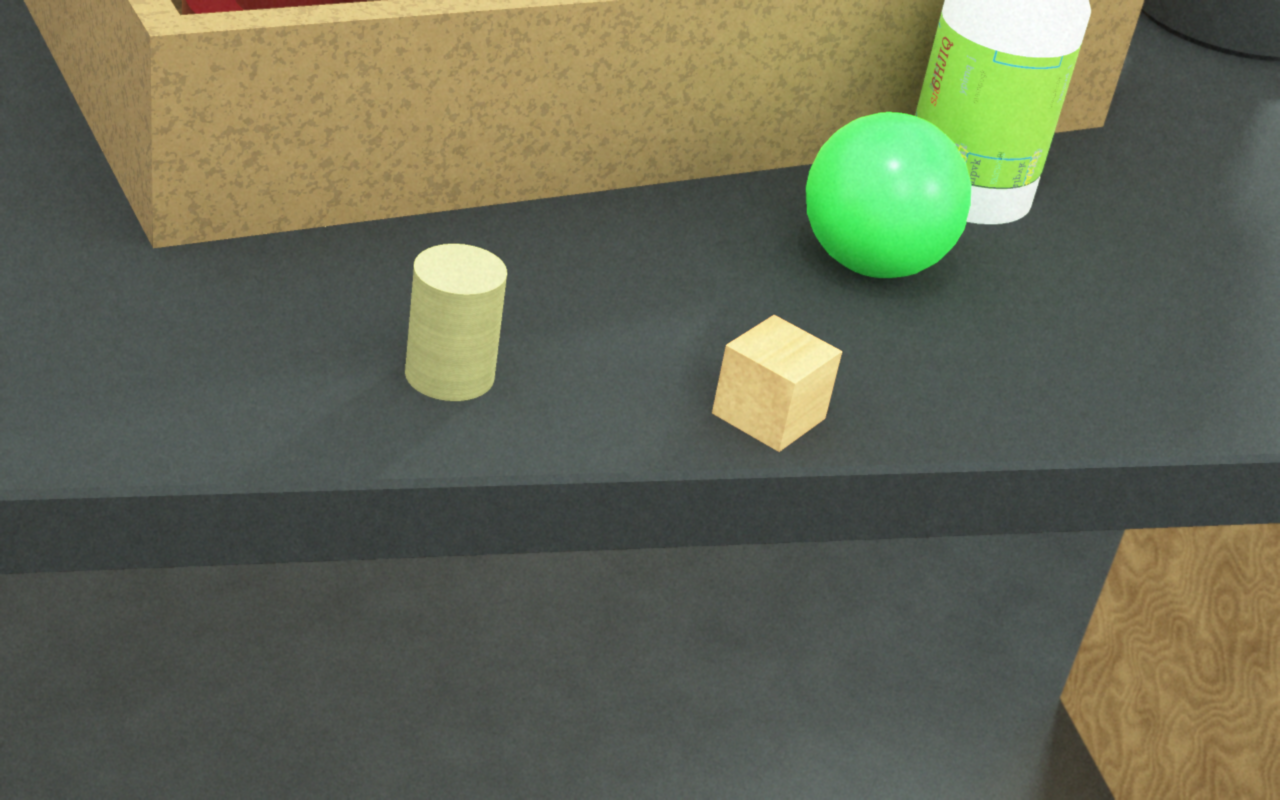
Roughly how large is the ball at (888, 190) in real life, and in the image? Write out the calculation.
Real size ≈ 5.5 cm
Opposite edges: (888, 113), (888, 277)
Size in pixels = 277 - 113 = 164 px
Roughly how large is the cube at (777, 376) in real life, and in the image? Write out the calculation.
Real size ≈ 3.5 cm
Opposite edges: (747, 433), (802, 331)
Size in pixels = √((802 - 747)² + (433 - 331)²) = 116 px
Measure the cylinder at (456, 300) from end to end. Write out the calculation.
Real size ≈ 4.7 cm
Opposite edges: (448, 400), (462, 245)
Size in pixels = √((462 - 448)² + (400 - 245)²) = 156 px
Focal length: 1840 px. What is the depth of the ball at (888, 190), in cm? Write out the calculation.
Distance from the camera = focal length × real size / size in pixels = 1840 × 5.5 / 164 = 61.7 cm
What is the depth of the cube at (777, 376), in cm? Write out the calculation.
Distance from the camera = focal length × real size / size in pixels = 1840 × 3.5 / 116 = 55.5 cm
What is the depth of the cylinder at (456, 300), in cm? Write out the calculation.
Distance from the camera = focal length × real size / size in pixels = 1840 × 4.7 / 156 = 55.4 cm
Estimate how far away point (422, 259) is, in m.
0.54
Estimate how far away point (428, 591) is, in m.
1.60
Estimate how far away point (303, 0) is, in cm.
74.7
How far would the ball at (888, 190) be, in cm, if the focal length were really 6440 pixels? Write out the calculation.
Distance from the camera = focal length × real size / size in pixels = 6440 × 5.5 / 164 = 216.0 cm
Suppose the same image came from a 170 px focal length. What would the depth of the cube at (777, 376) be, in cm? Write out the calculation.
Distance from the camera = focal length × real size / size in pixels = 170 × 3.5 / 116 = 5.1 cm
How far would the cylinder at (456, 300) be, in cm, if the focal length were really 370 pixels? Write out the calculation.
Distance from the camera = focal length × real size / size in pixels = 370 × 4.7 / 156 = 11.1 cm
